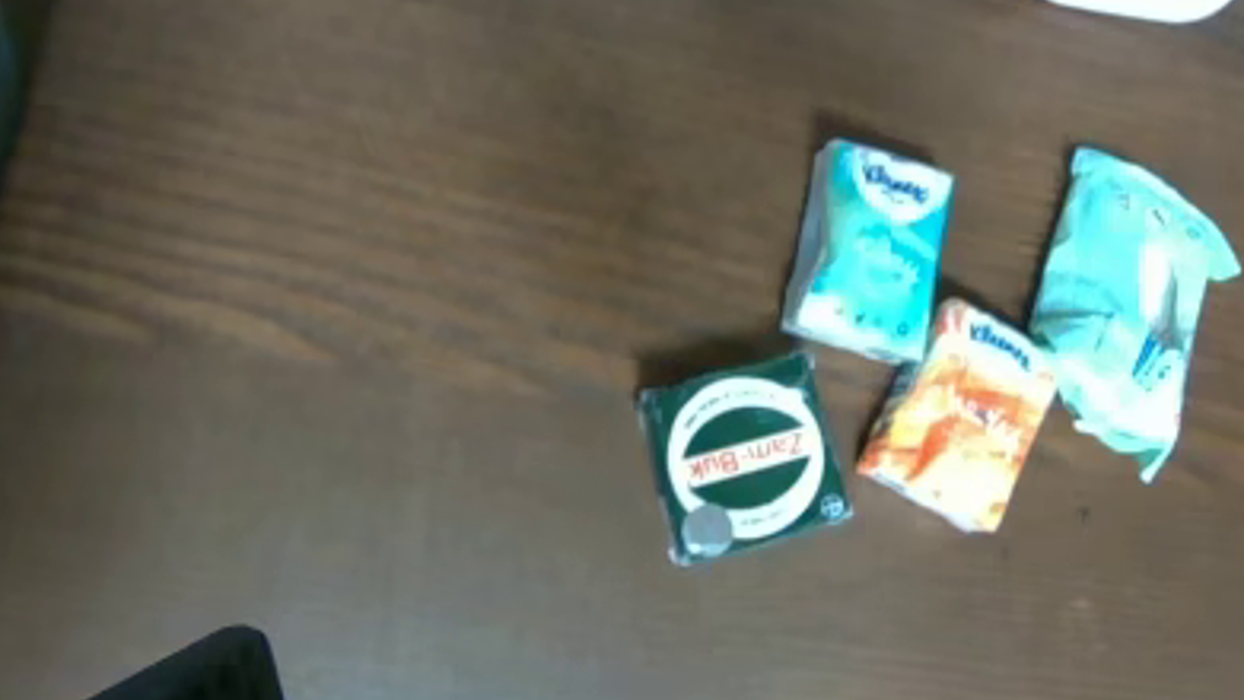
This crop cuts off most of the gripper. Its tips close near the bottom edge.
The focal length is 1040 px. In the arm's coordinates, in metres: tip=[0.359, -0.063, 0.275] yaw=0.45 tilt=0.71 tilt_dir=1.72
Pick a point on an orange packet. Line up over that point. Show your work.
Orange packet: at (965, 412)
Going straight down, the gripper lands at: (571, 588)
Offset right in the picture ≈ 0.135 m
Offset up in the picture ≈ 0.064 m
Picture right, in the arm's axes = (cos(yaw), sin(yaw)) = (cos(0.45), sin(0.45)) = (0.900, 0.435)
Picture up, in the arm's axes = (-sin(yaw), cos(yaw)) = (-0.435, 0.900)
Move = offset right × picture right + offset up × picture up = 0.135 × (0.900, 0.435) + 0.064 × (-0.435, 0.900) = (0.094, 0.116) m
Target = tip + move = (0.359, -0.063) + (0.094, 0.116) = (0.453, 0.053) m
Distance to move = √(0.094² + 0.116²) = 0.149 m
Lined up to begin with (within 0.02 m)? 0.149 ≥ 0.02, so no
